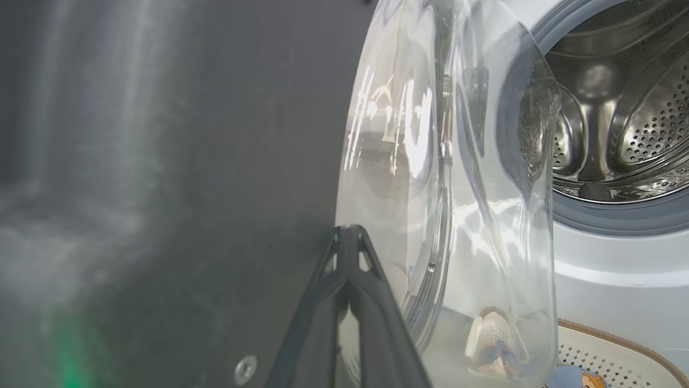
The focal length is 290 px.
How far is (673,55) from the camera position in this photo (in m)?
0.470

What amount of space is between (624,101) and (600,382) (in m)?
0.525

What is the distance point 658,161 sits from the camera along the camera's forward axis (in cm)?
55.9

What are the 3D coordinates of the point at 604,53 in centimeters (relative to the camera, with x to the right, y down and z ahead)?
(50.6, -27.3, 51.7)

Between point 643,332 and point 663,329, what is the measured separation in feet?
0.087

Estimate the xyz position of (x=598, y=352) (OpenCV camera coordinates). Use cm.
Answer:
(40.2, 25.1, 43.7)

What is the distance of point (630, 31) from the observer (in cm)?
46.2

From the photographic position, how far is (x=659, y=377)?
0.380m

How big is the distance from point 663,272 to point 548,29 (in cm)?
37.4

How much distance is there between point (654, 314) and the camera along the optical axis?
0.392 metres

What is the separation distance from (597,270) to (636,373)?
0.169 meters

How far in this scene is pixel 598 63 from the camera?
21.20 inches

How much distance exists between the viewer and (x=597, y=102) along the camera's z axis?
1.875ft

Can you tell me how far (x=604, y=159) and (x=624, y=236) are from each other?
1.084 ft

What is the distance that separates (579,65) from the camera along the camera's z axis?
1.831ft

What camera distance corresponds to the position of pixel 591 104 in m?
0.579

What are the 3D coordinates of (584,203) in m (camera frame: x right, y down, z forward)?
(0.346, 0.015, 0.400)

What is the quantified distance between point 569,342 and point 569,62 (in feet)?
1.771
